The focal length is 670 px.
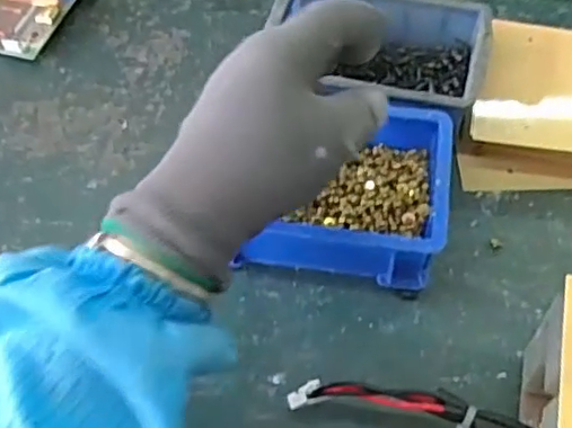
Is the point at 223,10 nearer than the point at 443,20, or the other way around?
the point at 443,20

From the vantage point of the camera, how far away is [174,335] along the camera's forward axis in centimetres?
24.3

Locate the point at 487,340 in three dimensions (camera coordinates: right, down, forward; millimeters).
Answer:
(116, 73, 378)

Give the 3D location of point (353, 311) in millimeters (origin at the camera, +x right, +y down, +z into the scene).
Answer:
(40, 57, 392)

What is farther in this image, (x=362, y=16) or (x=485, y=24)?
(x=485, y=24)

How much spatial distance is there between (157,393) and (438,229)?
0.19 m

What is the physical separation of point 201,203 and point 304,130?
55 mm

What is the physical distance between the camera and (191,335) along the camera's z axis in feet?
0.83

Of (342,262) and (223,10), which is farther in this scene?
(223,10)

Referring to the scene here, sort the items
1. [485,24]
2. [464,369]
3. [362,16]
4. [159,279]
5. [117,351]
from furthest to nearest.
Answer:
[485,24]
[464,369]
[362,16]
[159,279]
[117,351]

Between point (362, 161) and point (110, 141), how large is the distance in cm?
17.9

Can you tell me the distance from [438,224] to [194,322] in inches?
6.13

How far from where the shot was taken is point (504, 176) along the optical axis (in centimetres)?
43.8

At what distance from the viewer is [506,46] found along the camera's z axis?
0.46 m

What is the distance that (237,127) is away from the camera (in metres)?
0.27

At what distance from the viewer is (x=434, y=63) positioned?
1.551ft

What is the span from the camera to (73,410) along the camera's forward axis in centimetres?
24.3

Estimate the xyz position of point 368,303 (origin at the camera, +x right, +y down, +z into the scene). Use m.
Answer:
(0.049, 0.053, 0.394)

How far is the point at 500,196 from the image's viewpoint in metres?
0.43

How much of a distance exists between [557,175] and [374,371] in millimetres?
185

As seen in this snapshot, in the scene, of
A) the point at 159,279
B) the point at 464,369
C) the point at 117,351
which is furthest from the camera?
the point at 464,369

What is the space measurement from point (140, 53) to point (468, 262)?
292 millimetres

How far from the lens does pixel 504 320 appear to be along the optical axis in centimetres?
38.4
